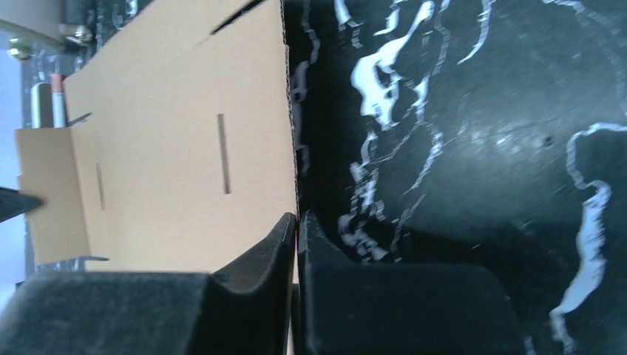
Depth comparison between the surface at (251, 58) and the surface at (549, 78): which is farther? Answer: surface at (251, 58)
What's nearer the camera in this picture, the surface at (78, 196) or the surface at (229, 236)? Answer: surface at (229, 236)
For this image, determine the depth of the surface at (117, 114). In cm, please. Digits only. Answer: 34.4
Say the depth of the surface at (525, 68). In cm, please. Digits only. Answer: 12.0
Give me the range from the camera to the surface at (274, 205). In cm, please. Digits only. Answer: 20.6
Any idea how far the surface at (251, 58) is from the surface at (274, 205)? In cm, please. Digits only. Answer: 9.8
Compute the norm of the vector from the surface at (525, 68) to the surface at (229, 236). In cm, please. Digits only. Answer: 20.2
